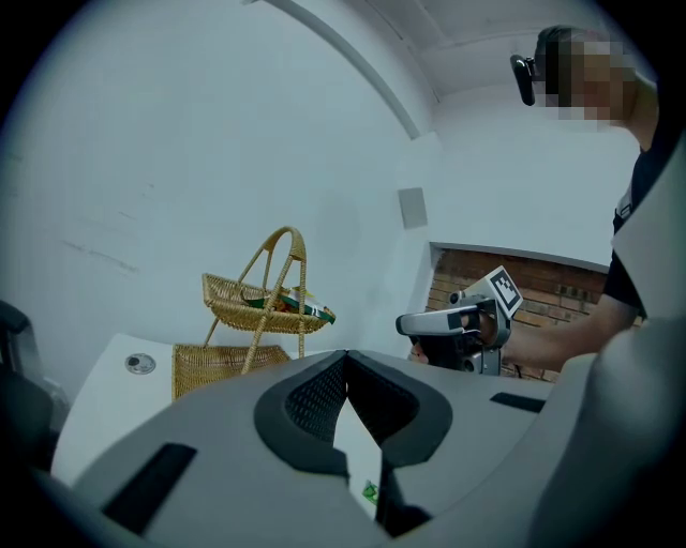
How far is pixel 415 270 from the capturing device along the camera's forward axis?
0.815 metres

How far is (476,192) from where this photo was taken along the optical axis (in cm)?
69.5

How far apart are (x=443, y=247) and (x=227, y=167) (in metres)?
1.033

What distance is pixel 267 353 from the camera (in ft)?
1.240

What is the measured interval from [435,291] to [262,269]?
91.5cm

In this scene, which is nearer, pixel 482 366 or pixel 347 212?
pixel 482 366

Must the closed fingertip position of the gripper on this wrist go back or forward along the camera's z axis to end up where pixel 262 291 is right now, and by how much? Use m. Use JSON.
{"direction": "forward", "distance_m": 0.213}

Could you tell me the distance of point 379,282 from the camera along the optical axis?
2.675ft

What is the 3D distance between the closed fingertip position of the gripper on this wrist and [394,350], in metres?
0.824

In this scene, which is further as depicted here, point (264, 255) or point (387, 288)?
point (387, 288)

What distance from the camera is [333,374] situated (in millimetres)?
89

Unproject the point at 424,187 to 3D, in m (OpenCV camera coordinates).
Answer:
(0.426, -0.456, 0.751)

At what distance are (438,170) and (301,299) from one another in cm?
113.5

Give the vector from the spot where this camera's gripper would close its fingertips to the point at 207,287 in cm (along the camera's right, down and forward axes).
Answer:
(-17.7, -3.6, 5.4)

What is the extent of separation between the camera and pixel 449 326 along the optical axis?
170 millimetres

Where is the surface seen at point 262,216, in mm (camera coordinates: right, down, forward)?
(-241, -166, 429)

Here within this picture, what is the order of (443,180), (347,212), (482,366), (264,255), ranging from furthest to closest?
(443,180), (347,212), (264,255), (482,366)

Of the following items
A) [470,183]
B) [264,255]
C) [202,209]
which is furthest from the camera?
[470,183]

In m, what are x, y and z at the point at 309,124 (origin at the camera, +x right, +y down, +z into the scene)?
(-0.127, -0.532, 0.449)

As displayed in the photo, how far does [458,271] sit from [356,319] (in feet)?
2.134

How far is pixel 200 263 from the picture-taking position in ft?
1.115

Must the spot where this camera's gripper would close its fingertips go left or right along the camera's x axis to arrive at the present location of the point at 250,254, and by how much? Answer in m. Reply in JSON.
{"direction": "left", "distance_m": 0.280}

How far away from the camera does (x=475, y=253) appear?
777 mm

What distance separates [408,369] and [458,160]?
127.4cm

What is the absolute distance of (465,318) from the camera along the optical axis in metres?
0.174

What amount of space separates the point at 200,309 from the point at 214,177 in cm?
35.7

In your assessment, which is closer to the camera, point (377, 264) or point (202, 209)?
point (202, 209)
